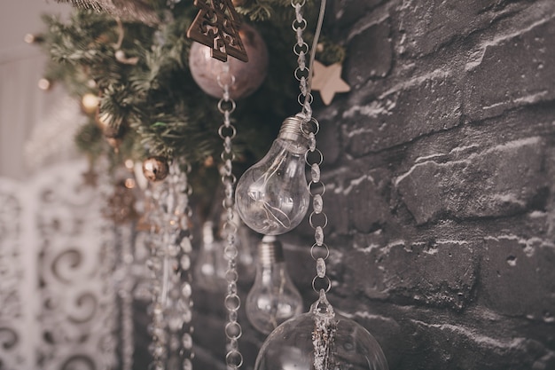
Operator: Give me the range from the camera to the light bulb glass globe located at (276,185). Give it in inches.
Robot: 23.1 inches, roughly.
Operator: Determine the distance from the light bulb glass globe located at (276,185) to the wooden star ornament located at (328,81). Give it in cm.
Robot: The distance is about 18.1 centimetres.
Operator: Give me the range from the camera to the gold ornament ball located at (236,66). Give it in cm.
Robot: The gold ornament ball located at (236,66) sits about 67.4 centimetres away.
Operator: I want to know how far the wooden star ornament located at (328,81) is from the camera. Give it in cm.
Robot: 71.7 centimetres, roughly.
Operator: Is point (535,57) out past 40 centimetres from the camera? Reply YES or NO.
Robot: YES
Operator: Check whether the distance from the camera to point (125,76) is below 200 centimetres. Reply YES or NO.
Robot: YES
